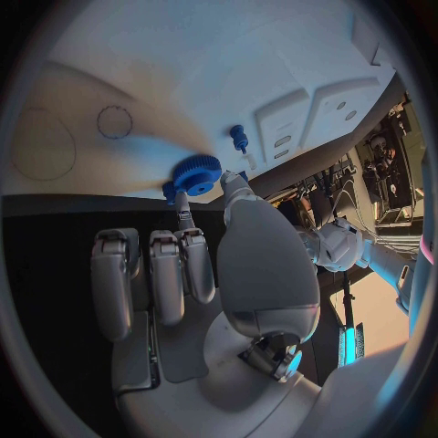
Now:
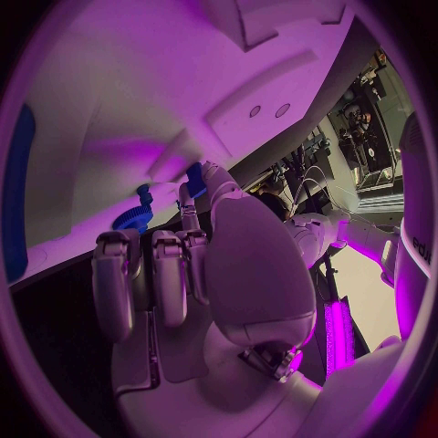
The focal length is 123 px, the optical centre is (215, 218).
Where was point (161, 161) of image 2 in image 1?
[275, 107]
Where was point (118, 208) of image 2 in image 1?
[200, 141]
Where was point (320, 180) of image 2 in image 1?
[343, 206]
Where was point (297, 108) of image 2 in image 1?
[355, 119]
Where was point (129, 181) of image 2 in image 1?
[238, 107]
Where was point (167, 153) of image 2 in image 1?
[283, 102]
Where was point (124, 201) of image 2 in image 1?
[213, 134]
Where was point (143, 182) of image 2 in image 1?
[243, 123]
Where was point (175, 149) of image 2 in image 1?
[292, 102]
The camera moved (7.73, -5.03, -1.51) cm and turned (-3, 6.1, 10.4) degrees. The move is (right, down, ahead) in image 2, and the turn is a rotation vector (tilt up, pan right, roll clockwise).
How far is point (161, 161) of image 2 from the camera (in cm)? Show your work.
Same point in image 1: (275, 107)
Lens distortion: too large to triangulate
Depth by eye: about 10.0 cm
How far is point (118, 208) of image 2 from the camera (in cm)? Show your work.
Same point in image 1: (200, 141)
Lens distortion: too large to triangulate
Depth by eye: about 11.7 cm
